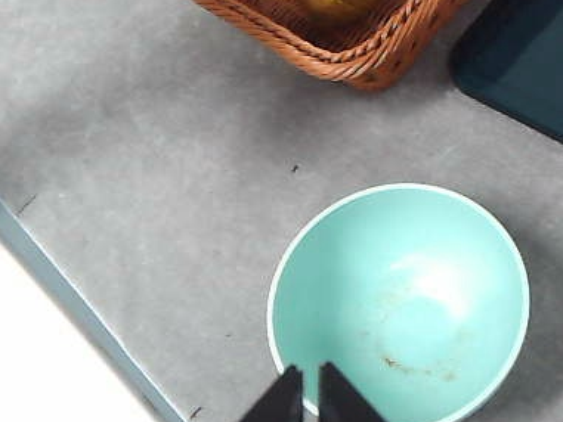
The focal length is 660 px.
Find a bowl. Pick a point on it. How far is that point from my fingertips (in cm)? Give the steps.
Where the fingertips would meet: at (312, 386), depth ~ 12.3 cm
Bowl: at (399, 288), depth ~ 35.5 cm
Ahead = object depth - fingertip depth = 35.5 - 12.3 = 23.2 cm
Right of the fingertips ~ 4.8 cm
Down from the fingertips ~ 0.3 cm
Distance = sqrt(ahead**2 + right**2 + down**2) = sqrt(23.2**2 + 4.8**2 + 0.3**2) = 23.7 cm
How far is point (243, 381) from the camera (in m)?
0.37
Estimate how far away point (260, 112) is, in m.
0.45
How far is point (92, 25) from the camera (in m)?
0.56
